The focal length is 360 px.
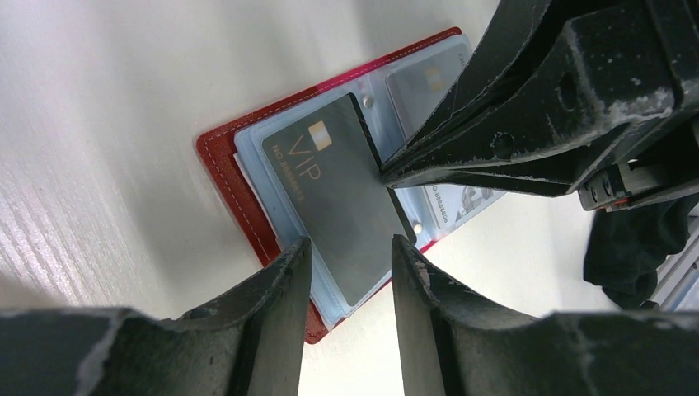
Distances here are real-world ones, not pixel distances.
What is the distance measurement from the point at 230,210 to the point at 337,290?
0.196ft

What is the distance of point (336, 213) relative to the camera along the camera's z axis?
0.161 m

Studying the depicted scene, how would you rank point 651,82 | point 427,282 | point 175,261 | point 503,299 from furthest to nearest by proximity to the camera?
point 503,299 → point 175,261 → point 427,282 → point 651,82

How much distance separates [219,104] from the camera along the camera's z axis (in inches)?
5.52

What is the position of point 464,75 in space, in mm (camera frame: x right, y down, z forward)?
(38, -42, 122)

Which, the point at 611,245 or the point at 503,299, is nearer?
the point at 503,299

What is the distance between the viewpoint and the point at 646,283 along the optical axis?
0.344 meters

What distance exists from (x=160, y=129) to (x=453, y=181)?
0.123 m

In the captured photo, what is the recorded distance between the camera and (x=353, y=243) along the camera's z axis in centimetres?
16.7

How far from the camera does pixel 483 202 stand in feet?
0.677

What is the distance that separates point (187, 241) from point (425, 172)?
0.098 metres

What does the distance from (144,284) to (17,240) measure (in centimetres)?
3.9

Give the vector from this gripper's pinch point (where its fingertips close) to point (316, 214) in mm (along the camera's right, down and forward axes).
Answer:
(-15, -12, 7)

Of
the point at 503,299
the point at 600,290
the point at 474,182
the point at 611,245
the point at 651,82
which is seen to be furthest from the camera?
the point at 600,290

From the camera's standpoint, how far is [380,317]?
7.44 inches

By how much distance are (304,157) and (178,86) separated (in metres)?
0.054

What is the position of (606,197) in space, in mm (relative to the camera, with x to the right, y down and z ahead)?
(82, -1, 115)

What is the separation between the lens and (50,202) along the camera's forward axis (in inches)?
4.48

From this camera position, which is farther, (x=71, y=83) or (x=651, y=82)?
(x=71, y=83)

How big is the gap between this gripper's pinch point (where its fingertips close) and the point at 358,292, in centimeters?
3.3

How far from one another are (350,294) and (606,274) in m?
0.260

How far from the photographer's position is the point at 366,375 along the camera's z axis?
18.6 centimetres

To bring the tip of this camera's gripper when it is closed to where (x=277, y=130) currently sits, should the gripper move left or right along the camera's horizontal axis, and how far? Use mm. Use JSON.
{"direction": "left", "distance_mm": 29}

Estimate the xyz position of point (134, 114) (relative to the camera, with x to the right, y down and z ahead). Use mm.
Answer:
(-78, -30, 125)

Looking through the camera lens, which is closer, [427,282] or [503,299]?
[427,282]

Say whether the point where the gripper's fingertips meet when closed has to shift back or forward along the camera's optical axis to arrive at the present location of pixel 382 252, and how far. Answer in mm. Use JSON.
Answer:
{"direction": "forward", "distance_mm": 27}

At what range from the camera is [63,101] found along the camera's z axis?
11.4cm
